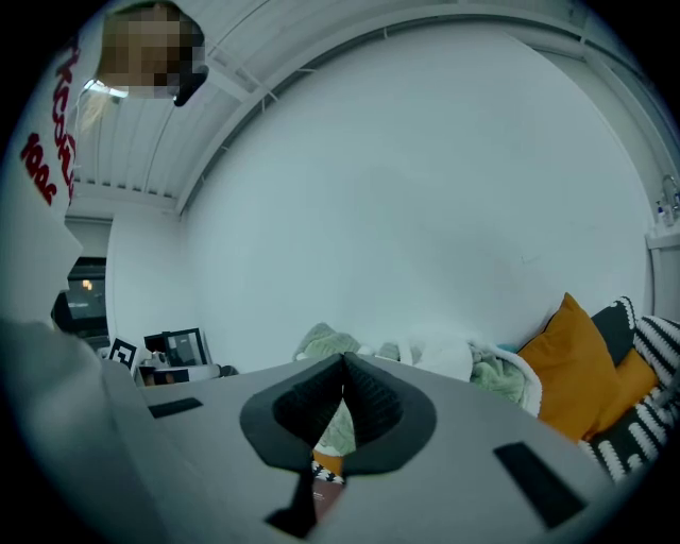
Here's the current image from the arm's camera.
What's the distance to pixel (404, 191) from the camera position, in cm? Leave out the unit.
51.7
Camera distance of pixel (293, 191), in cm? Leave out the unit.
75.2
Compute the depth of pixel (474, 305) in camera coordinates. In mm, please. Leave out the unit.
417
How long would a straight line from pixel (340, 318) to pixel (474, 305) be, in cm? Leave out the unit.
47.6
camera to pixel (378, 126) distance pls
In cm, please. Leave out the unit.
55.0
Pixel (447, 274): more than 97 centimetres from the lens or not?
No.
